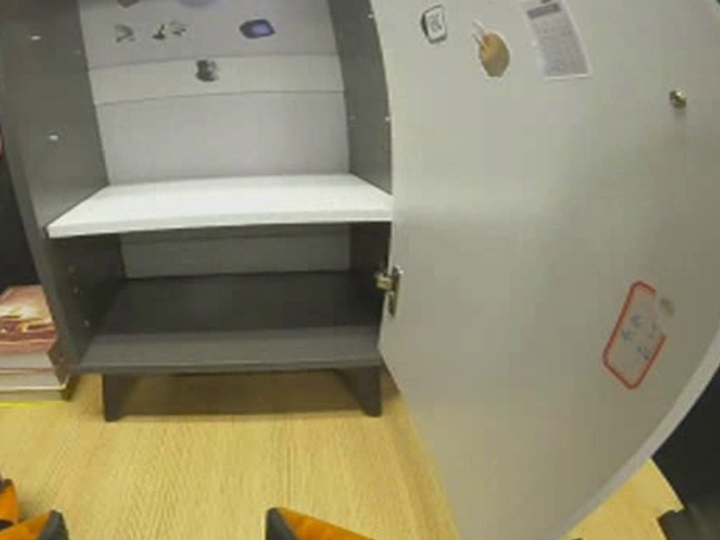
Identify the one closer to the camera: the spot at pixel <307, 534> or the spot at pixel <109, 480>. The spot at pixel <307, 534>.
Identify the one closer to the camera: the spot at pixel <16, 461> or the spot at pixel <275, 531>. The spot at pixel <275, 531>.
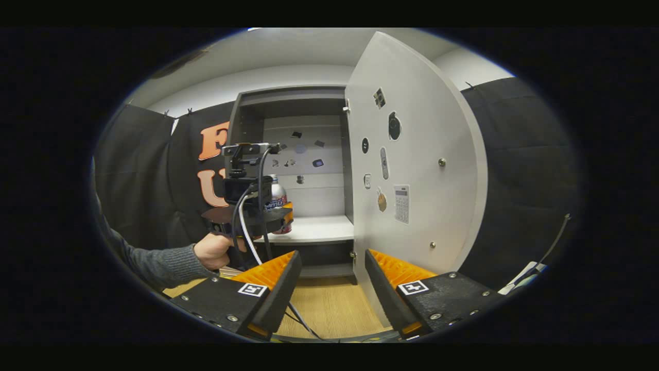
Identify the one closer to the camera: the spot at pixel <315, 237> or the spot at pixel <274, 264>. The spot at pixel <274, 264>.
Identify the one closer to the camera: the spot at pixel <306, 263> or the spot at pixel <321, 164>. The spot at pixel <306, 263>.
